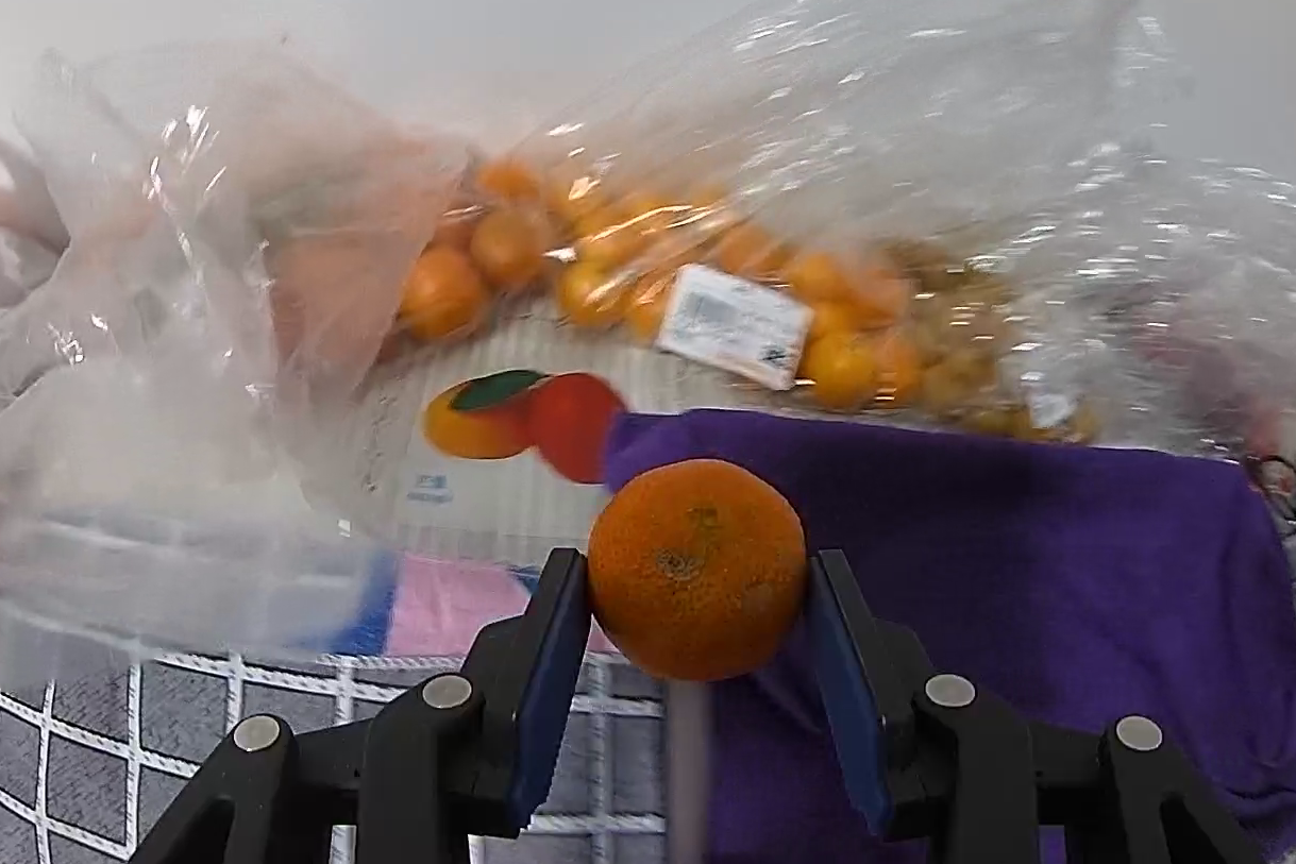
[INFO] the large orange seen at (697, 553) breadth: 4 centimeters.
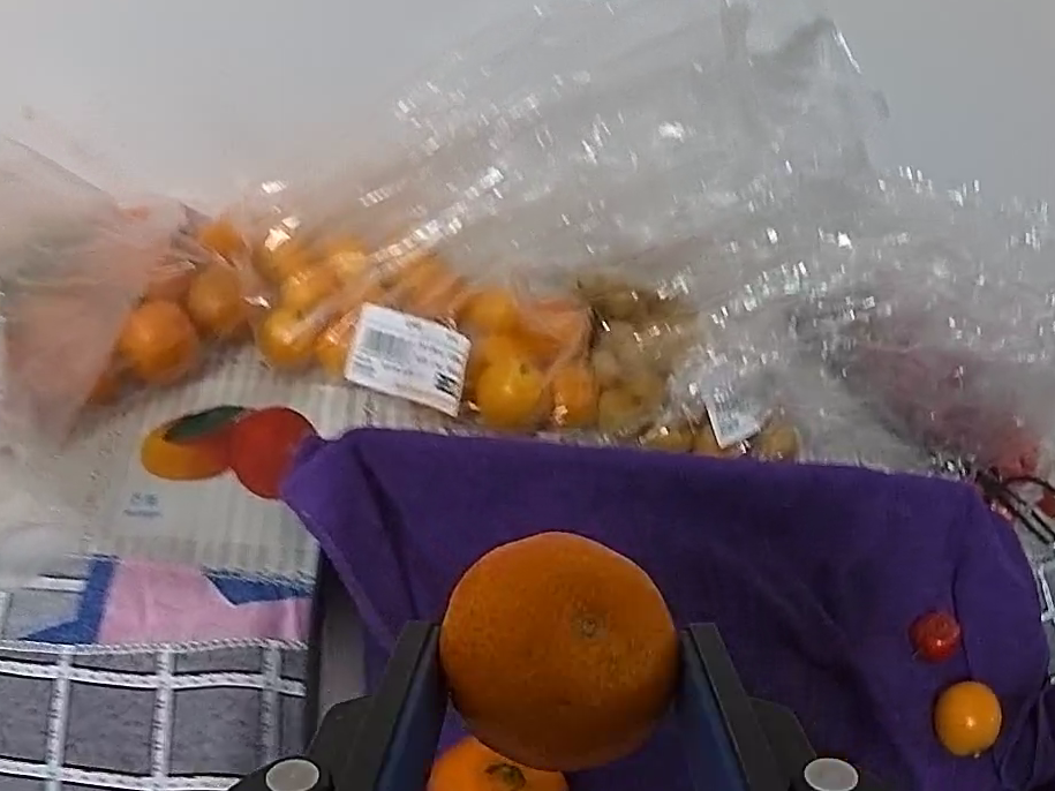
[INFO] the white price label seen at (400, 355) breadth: 4 centimeters.
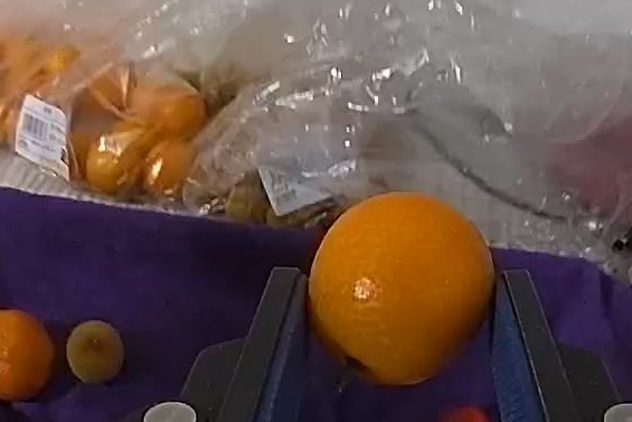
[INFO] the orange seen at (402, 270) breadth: 3 centimeters.
